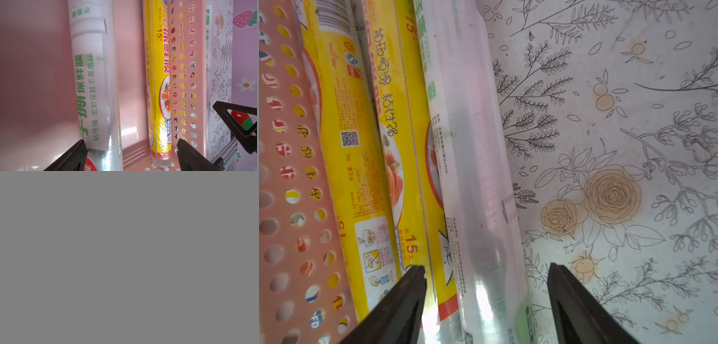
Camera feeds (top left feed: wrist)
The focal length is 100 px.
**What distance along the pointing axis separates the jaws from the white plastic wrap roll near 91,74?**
That'd be 21 millimeters.

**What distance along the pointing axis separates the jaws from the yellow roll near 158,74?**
That'd be 83 millimeters.

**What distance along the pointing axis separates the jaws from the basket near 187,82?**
That'd be 77 millimeters.

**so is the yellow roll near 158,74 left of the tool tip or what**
no

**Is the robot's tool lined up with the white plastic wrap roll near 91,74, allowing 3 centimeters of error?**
no

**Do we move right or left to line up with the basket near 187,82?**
The answer is right.

